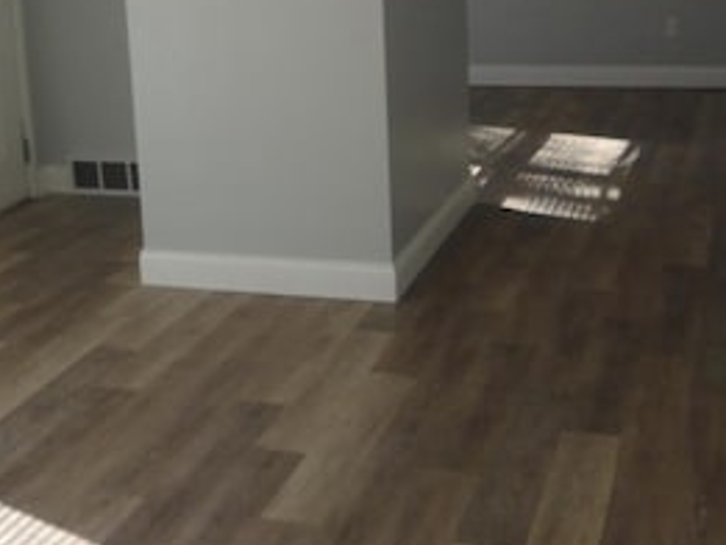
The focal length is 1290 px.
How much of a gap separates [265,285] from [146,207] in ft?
1.76

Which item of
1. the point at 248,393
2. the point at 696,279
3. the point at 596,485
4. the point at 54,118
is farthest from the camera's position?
the point at 54,118

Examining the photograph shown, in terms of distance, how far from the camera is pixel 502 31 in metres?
8.49

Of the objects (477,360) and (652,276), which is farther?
(652,276)

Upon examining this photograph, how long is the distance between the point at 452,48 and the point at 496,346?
5.14 feet

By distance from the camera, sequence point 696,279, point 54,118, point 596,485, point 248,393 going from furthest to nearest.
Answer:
point 54,118, point 696,279, point 248,393, point 596,485

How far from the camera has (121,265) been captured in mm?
4991

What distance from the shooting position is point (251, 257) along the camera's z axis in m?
4.62

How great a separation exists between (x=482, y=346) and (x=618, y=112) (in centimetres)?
385

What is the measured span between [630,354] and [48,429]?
1724 mm

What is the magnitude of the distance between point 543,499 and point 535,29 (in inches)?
226

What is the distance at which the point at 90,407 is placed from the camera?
3702 mm

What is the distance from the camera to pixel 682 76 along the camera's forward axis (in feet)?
27.1

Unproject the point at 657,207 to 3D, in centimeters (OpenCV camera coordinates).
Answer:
(124, -28, 556)

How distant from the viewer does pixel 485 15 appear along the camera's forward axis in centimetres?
851

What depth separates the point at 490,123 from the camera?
735 cm

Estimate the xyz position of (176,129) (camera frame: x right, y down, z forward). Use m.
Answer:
(-0.67, -0.51, 4.56)

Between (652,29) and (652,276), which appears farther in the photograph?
(652,29)

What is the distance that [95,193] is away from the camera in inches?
238

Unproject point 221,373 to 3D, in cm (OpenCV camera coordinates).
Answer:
(-43, 30, 391)

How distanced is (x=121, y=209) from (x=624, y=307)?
2.46 m

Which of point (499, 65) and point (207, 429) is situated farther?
point (499, 65)

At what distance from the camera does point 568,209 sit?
18.3 feet
